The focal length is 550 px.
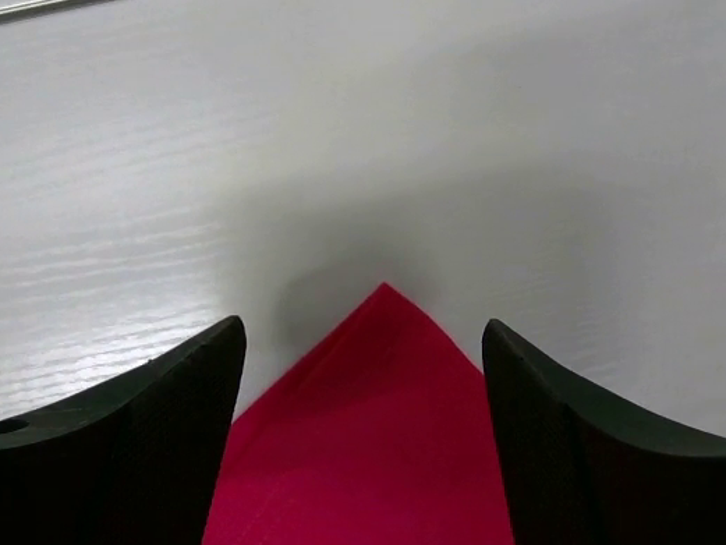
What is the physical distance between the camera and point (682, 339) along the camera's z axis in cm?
17.5

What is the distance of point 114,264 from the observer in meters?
0.165

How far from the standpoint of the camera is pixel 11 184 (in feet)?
0.529

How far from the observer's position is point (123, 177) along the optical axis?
16.4 cm

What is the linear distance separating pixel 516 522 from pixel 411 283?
0.254ft

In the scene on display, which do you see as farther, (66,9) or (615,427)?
(66,9)

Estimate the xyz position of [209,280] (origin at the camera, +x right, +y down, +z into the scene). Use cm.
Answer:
(-4.6, 0.2, 16.6)

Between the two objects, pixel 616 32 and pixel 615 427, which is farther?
pixel 616 32

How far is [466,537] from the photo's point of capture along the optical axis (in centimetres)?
17.1

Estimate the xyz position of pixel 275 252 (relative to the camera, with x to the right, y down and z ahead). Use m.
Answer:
(-0.026, -0.006, 0.167)

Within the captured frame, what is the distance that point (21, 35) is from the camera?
160mm

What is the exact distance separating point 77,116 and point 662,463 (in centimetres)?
17.0

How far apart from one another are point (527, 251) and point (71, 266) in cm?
13.8

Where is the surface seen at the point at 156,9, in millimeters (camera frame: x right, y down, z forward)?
(-61, -78, 162)

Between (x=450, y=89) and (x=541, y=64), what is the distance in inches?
1.19

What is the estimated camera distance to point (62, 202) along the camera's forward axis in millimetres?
163

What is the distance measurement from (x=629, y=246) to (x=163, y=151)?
14.8 centimetres

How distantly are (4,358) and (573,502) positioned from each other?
0.161 m

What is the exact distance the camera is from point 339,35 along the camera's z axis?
0.165 meters

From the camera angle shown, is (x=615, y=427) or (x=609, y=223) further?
(x=609, y=223)

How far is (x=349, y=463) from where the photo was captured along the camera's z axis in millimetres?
168
